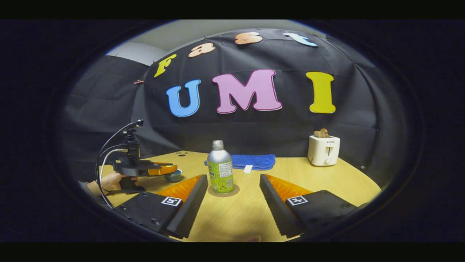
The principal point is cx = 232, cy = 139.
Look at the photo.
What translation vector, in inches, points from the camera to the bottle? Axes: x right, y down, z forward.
(-1.4, 2.2, 10.6)
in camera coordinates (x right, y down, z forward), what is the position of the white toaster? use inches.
(15.4, 1.2, 13.4)
